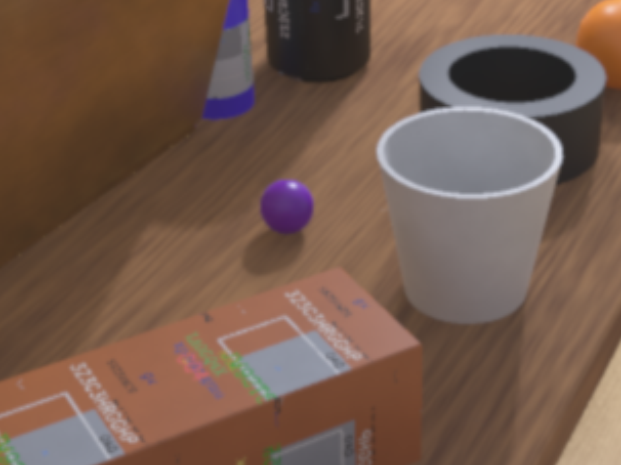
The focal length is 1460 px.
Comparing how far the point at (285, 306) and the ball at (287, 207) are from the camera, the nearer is the point at (285, 306).
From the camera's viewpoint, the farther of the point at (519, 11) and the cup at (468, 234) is the point at (519, 11).
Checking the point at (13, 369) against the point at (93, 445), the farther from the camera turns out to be the point at (13, 369).
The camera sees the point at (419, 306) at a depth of 74.4 centimeters.
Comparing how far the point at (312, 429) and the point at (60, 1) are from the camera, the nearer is the point at (312, 429).
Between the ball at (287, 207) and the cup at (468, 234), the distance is 13.2 centimeters.
